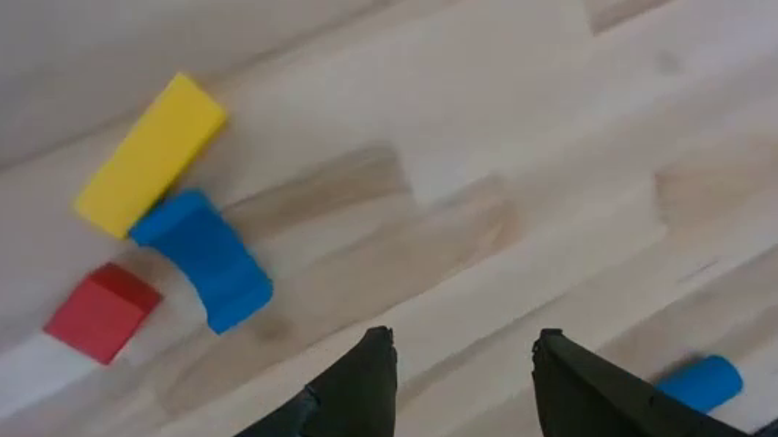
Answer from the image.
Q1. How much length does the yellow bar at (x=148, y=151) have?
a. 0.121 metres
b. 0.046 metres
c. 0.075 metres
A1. c

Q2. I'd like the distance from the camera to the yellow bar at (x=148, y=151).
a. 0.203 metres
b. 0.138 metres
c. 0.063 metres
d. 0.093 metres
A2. a

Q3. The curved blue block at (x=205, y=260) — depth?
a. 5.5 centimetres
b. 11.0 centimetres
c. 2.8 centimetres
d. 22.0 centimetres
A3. d

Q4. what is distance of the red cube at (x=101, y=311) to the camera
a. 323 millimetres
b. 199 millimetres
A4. b

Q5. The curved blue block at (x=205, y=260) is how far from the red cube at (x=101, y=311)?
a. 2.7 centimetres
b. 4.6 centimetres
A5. b

